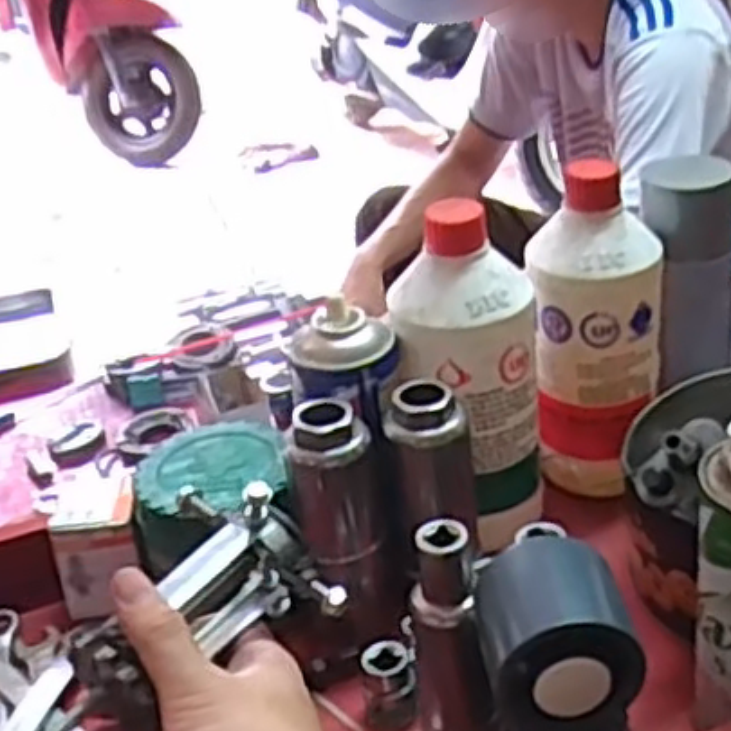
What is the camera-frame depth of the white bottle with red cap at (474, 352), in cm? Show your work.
Edges: (470, 199), (484, 552)
True size parallel to the image plane ≈ 21.9 cm
Apparent size = √((484 − 470)² + (552 − 199)²) = 353 px
Focal length ≈ 1100 px
Depth = focal length × true size ÷ apparent size = 1100 × 21.9 ÷ 353 = 68.2 cm
